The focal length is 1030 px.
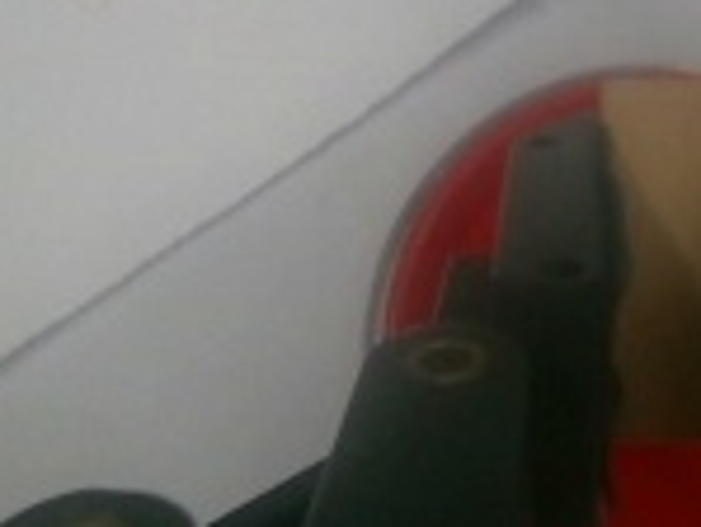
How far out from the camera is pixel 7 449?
0.152 m

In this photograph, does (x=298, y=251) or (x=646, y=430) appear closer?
(x=646, y=430)

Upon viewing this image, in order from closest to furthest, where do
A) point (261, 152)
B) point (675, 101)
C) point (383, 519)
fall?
point (383, 519) → point (675, 101) → point (261, 152)

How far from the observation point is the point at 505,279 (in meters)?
0.077

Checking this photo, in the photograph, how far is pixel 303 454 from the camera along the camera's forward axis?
14.5 cm

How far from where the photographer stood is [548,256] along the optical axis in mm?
79

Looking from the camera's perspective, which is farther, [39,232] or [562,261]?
[39,232]

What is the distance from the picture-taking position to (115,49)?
167 mm

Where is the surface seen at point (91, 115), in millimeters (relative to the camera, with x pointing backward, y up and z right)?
(-164, 23, -37)

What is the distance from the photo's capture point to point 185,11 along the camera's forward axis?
0.167m

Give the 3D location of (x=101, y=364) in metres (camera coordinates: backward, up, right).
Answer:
(-0.153, -0.013, -0.033)

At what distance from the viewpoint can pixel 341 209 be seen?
0.504ft

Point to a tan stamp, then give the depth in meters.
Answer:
(679, 228), 0.091 meters

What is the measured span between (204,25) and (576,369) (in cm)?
10.8

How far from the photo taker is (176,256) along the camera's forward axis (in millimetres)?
156
